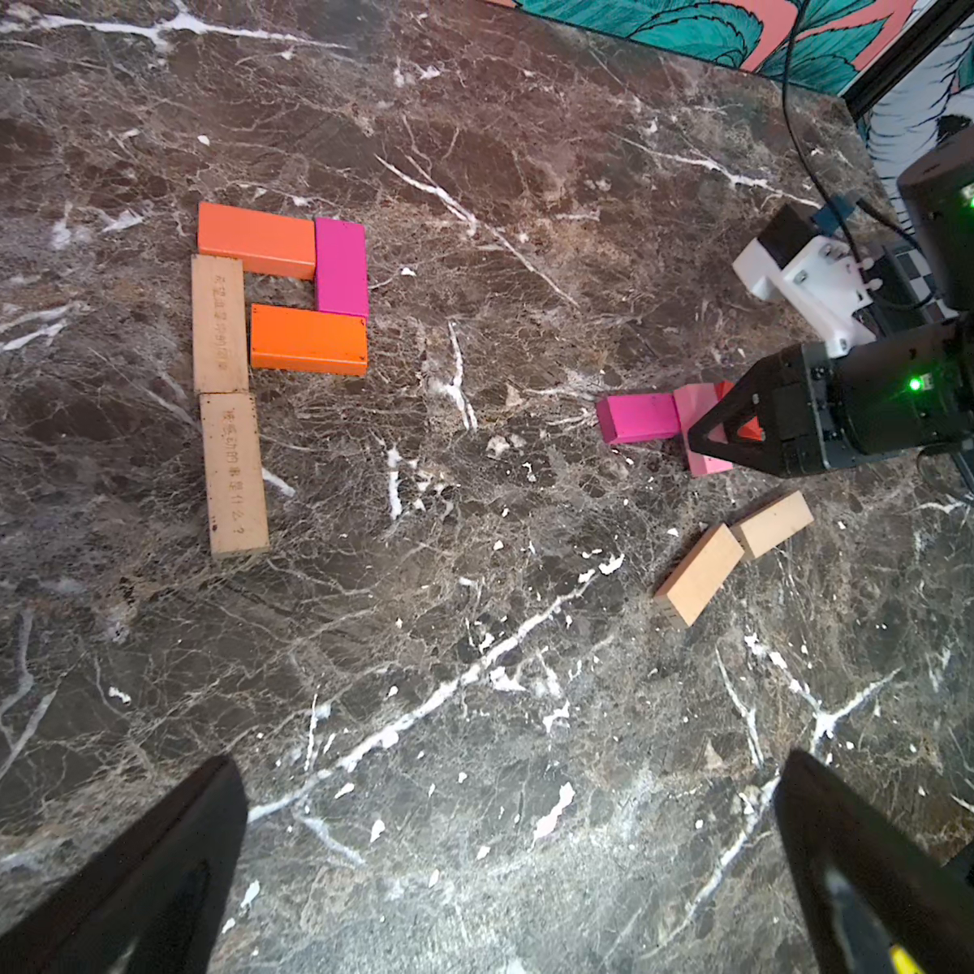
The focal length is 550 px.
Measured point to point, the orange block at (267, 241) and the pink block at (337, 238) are 3.9 cm apart.
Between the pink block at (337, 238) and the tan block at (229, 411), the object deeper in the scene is the pink block.
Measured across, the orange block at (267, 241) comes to 3.4 cm.
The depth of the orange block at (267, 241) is 30.6 cm.
